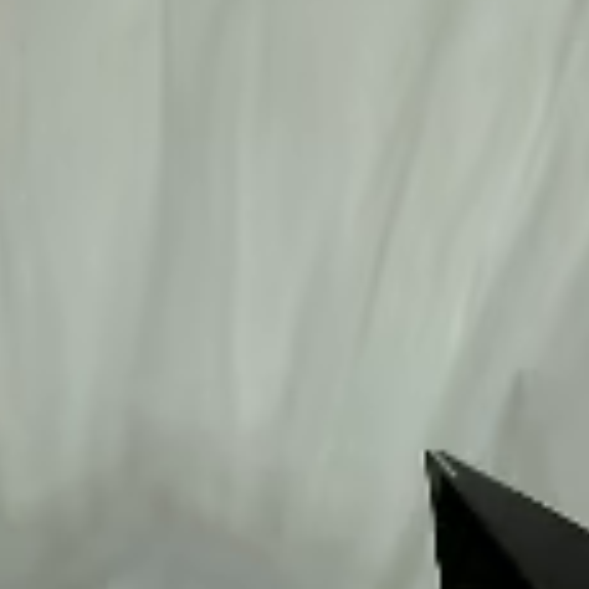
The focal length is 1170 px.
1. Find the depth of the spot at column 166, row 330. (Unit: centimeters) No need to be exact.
35 cm.
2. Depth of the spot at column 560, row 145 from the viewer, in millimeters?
367 mm.
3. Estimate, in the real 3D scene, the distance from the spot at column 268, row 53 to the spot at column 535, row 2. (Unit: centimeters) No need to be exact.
8 cm.
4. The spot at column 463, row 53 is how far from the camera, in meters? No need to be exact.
0.37 m.
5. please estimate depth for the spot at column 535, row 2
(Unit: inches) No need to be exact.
14 in.
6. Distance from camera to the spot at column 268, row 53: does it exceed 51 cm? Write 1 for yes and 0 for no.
0
